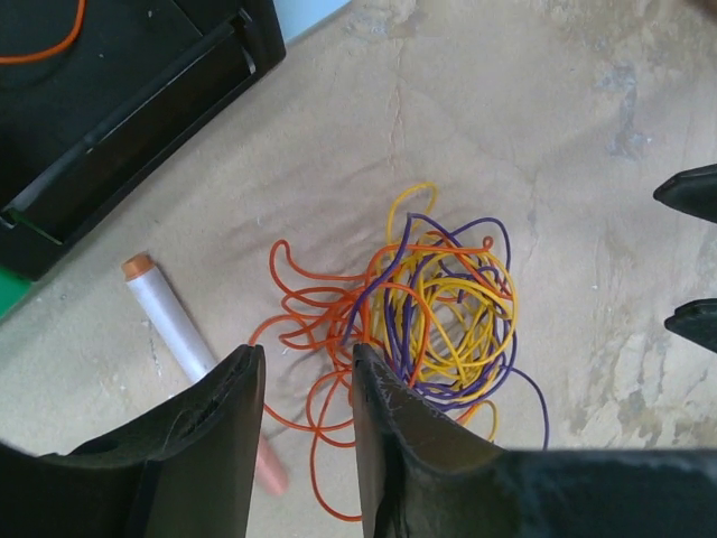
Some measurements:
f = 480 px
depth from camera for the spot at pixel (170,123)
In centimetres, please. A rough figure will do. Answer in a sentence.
The spot at pixel (170,123) has a depth from the camera of 16 cm.
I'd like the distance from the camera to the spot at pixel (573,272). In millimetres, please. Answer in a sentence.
The camera sees the spot at pixel (573,272) at a depth of 286 mm.
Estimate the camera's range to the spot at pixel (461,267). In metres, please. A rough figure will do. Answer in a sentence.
Seen from the camera, the spot at pixel (461,267) lies at a depth of 0.25 m.
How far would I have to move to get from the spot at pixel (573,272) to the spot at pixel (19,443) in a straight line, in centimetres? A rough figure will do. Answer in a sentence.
Going straight from the spot at pixel (573,272) to the spot at pixel (19,443) covers 29 cm.
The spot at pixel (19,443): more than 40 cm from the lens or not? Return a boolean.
False
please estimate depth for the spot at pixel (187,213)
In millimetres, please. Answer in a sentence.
The spot at pixel (187,213) is at a depth of 197 mm.
